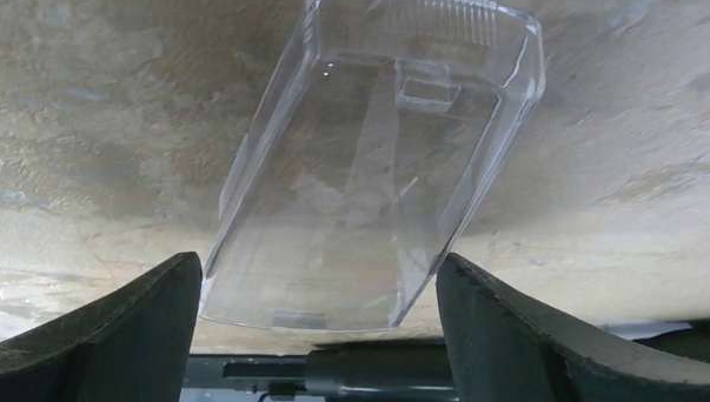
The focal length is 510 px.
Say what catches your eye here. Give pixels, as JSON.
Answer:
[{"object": "clear plastic cover", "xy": [376, 160]}]

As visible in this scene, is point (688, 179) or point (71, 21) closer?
point (71, 21)

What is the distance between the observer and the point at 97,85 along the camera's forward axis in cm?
9.0

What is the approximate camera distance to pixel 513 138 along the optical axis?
0.106m

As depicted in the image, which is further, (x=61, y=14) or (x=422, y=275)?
(x=422, y=275)

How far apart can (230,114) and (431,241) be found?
0.220ft

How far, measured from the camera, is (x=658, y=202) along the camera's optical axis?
5.41 inches

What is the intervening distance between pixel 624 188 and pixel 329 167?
0.074m

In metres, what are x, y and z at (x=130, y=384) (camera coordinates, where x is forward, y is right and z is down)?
(0.091, -0.042, 0.034)

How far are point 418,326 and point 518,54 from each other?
7.67 inches

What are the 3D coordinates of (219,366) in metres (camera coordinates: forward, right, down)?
(0.349, -0.094, 0.115)

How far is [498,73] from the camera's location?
8.7 centimetres

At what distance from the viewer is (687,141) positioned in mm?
111

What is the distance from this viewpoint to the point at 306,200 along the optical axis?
0.403 feet

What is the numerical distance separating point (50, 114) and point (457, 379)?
0.366ft

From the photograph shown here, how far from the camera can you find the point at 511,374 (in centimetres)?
9.5

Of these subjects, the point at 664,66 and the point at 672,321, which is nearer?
the point at 664,66

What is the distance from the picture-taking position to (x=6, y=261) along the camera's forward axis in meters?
0.173
